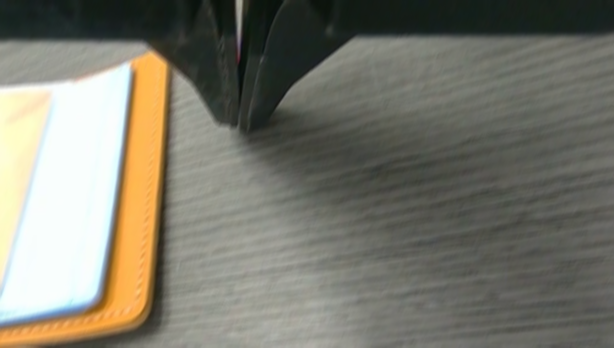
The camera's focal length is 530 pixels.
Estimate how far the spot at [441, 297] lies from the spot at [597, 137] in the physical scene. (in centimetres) Around 4.3 centimetres.
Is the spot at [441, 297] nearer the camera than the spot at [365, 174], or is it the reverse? The spot at [441, 297].
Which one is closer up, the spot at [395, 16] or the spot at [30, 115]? The spot at [395, 16].
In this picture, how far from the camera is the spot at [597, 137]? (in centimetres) Around 10.9 centimetres.
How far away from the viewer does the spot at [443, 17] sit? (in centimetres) Around 3.5 centimetres.
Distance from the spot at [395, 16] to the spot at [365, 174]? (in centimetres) Around 9.1 centimetres.
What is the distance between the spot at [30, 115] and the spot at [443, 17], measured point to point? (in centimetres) Around 16.6 centimetres.
